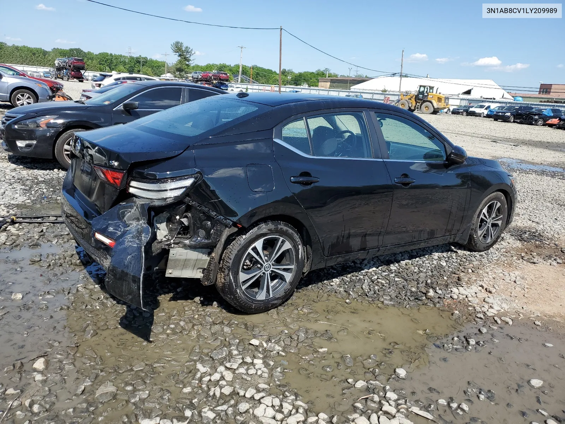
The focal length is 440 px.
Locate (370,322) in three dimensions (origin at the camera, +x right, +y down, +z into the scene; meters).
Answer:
(0.72, 0.91, 3.59)

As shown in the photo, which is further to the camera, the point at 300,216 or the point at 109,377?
the point at 300,216

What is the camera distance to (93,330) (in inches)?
122

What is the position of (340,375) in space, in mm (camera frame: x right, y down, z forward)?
(383, 1073, 2877)

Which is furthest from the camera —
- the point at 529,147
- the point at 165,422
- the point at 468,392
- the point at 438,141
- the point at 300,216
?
the point at 529,147

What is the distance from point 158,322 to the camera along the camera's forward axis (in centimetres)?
329

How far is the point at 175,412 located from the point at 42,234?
3.14 m

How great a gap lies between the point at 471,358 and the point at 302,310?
133 cm

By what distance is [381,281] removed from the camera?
438 centimetres

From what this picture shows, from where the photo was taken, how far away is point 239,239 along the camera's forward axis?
326 centimetres

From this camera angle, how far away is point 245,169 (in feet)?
10.6

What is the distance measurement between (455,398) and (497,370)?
0.54 meters

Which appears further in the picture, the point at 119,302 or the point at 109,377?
the point at 119,302

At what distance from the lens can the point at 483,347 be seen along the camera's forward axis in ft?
11.1

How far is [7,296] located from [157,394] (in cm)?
173

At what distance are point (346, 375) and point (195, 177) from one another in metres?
1.67

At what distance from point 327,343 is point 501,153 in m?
14.5

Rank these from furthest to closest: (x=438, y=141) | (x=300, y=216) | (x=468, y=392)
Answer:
(x=438, y=141)
(x=300, y=216)
(x=468, y=392)

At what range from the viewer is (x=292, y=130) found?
3584 millimetres

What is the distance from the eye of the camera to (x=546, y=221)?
269 inches

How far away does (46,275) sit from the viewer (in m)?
3.85

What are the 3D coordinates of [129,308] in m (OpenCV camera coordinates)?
(-1.19, 0.76, 3.43)

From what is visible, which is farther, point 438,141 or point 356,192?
point 438,141
